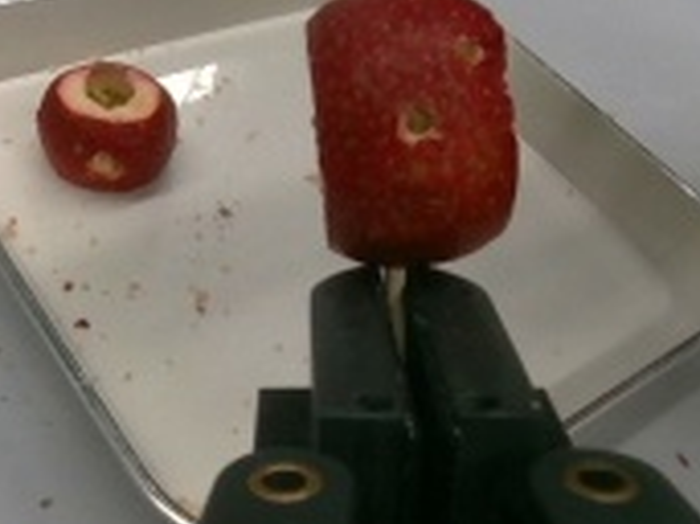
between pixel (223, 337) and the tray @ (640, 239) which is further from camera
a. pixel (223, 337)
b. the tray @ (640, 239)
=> b
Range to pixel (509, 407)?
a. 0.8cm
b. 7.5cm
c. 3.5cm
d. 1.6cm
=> b
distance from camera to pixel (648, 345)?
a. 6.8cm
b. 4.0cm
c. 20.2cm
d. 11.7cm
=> c
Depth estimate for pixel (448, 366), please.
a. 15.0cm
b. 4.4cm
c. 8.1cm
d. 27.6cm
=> c
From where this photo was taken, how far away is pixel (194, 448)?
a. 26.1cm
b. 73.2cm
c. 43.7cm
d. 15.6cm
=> d
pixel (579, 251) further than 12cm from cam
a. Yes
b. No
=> a
